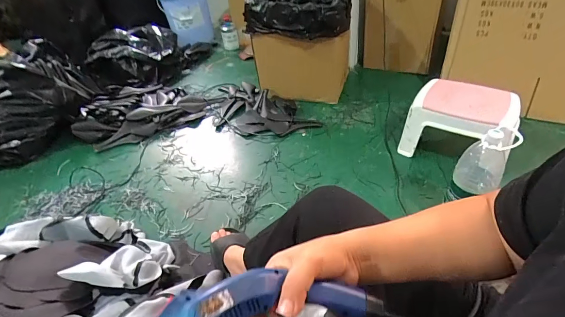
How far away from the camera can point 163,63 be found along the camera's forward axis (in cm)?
167.9

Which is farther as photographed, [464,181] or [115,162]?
[115,162]

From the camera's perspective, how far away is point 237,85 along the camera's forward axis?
1.61m

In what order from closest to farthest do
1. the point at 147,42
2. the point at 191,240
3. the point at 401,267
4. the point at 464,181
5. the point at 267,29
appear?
the point at 401,267 < the point at 464,181 < the point at 191,240 < the point at 267,29 < the point at 147,42

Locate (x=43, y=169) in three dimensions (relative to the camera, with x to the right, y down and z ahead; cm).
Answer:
(-91.9, 4.4, 125.5)

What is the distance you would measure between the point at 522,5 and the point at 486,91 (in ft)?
1.22

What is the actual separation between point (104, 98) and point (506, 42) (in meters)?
1.58

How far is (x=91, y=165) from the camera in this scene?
49.78 inches

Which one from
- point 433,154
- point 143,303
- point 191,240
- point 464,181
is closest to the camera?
point 143,303

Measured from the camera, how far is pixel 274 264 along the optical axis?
0.34 m

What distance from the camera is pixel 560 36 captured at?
1108 millimetres

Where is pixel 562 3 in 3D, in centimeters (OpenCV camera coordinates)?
(92.3, -51.3, 107.7)

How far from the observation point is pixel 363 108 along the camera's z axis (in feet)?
4.57

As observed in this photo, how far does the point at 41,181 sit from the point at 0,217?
0.543ft

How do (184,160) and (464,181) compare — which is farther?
(184,160)

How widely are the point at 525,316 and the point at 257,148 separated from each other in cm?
106.6

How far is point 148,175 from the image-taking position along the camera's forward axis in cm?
119.9

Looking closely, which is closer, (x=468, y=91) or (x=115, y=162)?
(x=468, y=91)

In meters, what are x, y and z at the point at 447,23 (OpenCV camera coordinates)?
(0.823, -0.673, 1.626)

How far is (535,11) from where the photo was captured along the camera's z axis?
1.11 metres

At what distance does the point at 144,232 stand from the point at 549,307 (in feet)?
3.27

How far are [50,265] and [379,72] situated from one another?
1.48m

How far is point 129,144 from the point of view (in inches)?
53.29
